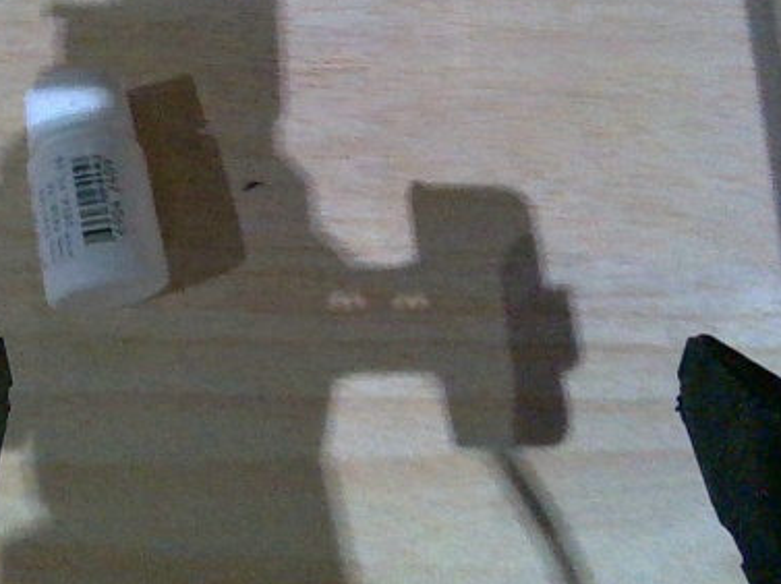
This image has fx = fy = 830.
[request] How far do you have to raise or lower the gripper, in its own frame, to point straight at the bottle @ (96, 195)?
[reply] Go 32 mm down.
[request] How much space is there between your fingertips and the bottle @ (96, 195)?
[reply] About 110 mm from the bottle @ (96, 195).
